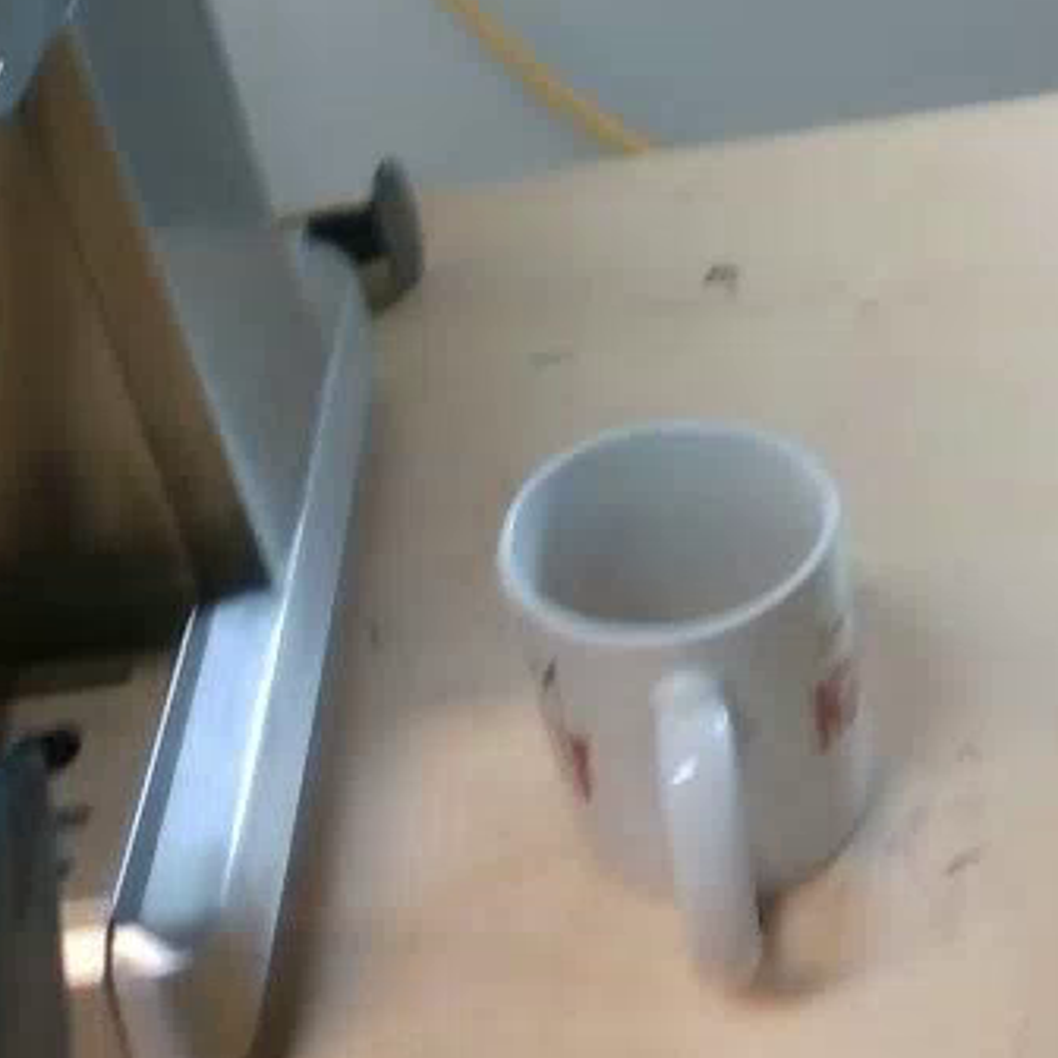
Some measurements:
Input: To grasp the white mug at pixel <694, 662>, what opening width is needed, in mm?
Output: Just about 75 millimeters.
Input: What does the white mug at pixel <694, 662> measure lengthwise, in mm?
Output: Roughly 138 millimeters.
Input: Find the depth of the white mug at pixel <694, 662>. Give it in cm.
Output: 42.7 centimeters from the camera.
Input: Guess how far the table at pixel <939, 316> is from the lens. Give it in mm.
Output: About 667 millimeters from the camera.
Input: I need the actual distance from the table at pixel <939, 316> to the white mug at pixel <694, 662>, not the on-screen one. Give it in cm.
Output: Around 27.4 centimeters.
